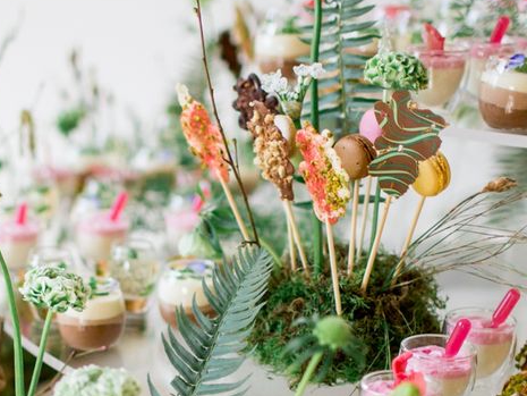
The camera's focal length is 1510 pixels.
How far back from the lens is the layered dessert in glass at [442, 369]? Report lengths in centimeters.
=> That's 116.1cm.
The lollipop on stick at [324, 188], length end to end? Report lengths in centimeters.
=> Looks like 14.4cm.
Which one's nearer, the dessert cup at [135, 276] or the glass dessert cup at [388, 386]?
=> I'd say the glass dessert cup.
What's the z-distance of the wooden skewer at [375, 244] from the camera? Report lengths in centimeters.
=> 121.7cm from the camera.
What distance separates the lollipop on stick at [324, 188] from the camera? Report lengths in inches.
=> It's about 45.7in away.
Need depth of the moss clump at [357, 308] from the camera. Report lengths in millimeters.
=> I'd estimate 1249mm.
